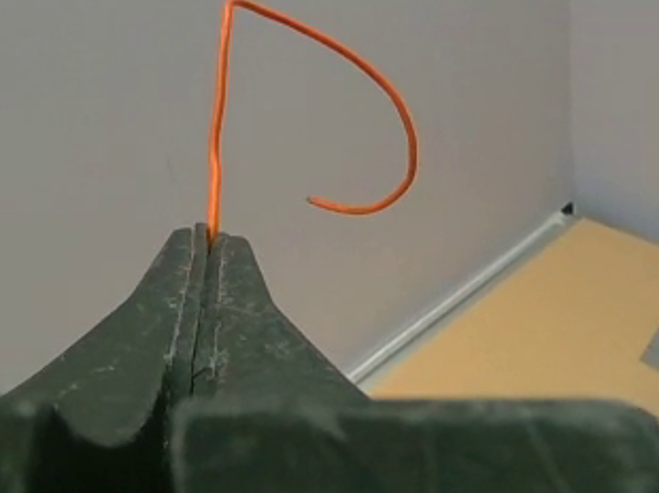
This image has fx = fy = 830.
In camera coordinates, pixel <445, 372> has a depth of 36 inches.
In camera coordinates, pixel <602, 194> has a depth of 42 inches.
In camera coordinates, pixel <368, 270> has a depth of 35 inches.
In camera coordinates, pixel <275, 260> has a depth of 31 inches.
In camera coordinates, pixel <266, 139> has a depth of 29 inches.
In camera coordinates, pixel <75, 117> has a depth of 23 inches.
